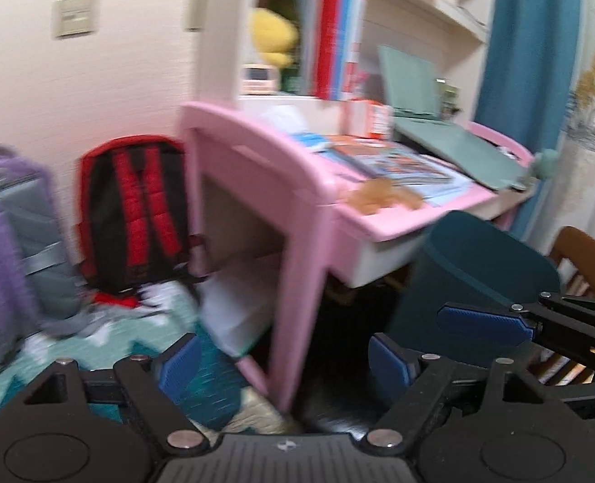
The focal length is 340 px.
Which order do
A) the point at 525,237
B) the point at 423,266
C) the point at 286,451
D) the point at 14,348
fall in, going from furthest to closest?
the point at 525,237 → the point at 14,348 → the point at 423,266 → the point at 286,451

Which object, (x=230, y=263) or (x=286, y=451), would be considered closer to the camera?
(x=286, y=451)

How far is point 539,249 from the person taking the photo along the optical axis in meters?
1.193

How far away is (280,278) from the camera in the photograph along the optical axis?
1055 mm

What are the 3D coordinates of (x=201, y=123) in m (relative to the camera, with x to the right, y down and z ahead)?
(-0.195, -0.245, 0.654)

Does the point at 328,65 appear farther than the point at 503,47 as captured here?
No

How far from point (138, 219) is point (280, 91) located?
16.67 inches

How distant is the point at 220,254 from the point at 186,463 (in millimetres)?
992

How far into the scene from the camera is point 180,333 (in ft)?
2.242

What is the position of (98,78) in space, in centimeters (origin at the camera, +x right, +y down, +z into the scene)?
(-42.0, -35.6, 57.9)

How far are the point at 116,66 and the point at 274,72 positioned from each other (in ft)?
1.139

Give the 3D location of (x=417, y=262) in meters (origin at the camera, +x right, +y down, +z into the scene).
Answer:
(0.154, 0.026, 0.419)

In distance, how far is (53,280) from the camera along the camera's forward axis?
1.793ft

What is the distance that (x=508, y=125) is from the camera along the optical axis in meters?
1.164

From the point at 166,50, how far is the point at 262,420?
822 mm

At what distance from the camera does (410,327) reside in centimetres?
44.0

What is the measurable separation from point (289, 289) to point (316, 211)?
0.511ft

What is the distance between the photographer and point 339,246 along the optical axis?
1.544 ft

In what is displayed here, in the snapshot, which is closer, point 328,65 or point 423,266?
point 423,266

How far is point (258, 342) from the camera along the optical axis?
87.6cm

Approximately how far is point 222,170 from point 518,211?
48.06 inches

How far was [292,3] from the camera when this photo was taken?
59.4 cm

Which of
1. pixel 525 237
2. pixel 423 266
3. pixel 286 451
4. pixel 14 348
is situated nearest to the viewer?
pixel 286 451
